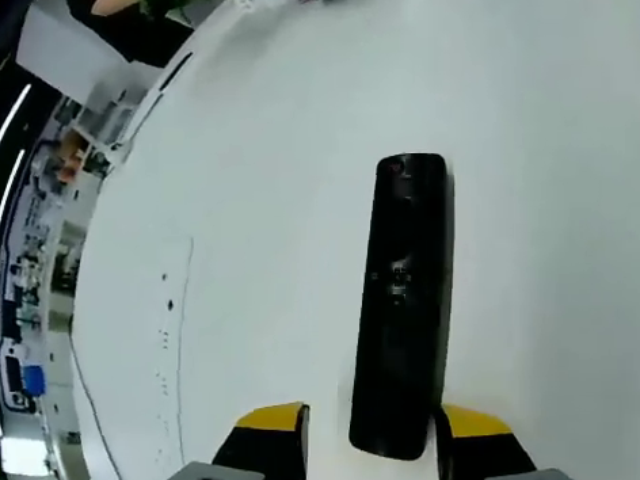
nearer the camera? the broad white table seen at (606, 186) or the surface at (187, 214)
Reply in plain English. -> Going with the broad white table seen at (606, 186).
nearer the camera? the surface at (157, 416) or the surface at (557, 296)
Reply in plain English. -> Going with the surface at (557, 296).
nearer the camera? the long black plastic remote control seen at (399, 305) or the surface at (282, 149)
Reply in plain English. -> Going with the long black plastic remote control seen at (399, 305).
